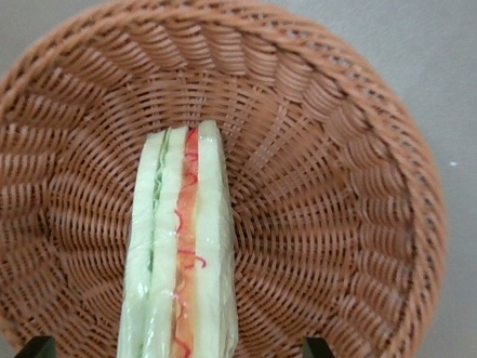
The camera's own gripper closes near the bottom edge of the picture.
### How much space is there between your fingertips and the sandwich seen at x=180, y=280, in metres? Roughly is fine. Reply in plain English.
The gap from the gripper tips to the sandwich seen at x=180, y=280 is around 0.04 metres.

